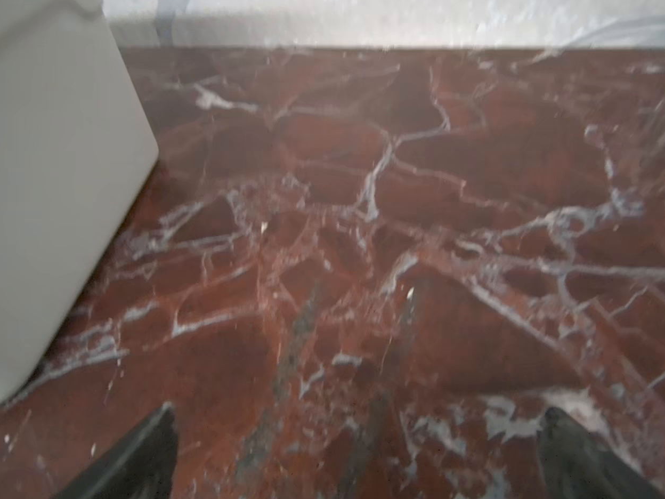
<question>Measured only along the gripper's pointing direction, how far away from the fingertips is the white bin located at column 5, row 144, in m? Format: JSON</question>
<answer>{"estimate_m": 0.10}</answer>
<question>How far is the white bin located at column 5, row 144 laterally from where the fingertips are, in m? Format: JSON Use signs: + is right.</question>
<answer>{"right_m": -0.15}</answer>
